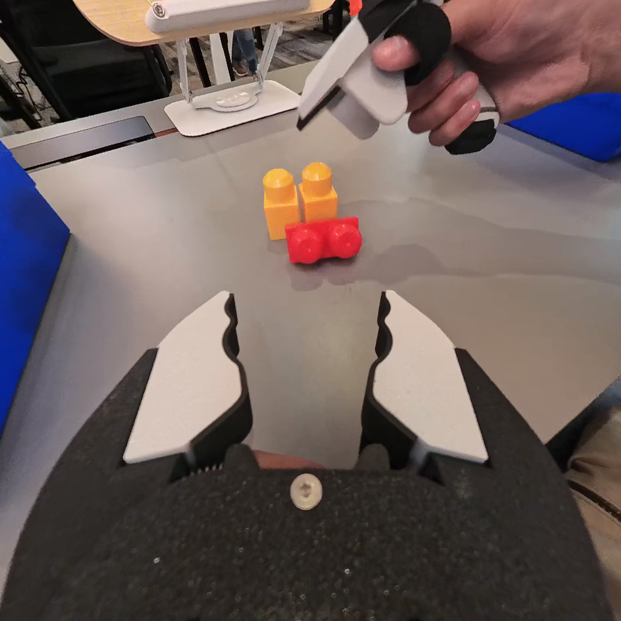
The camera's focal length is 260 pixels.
**Question:** The red block seen at column 323, row 242 — depth? I need it in centimeters. Digits only.
**Answer:** 22

**Question:** How far is it from the red block seen at column 323, row 242 over to the grey desk seen at column 470, row 336? I need it in centimeters. Digits only.
**Answer:** 14

**Question:** What's nearer the camera in this picture, the spot at column 310, row 452 or the grey desk seen at column 470, row 336?
**Answer:** spot at column 310, row 452

